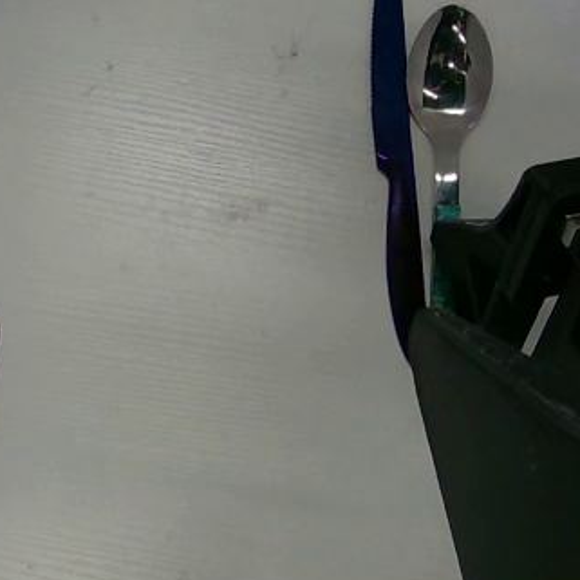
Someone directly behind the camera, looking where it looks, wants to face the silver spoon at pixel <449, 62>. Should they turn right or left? right
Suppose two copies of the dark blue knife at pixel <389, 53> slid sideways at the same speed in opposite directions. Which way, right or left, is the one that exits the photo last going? left
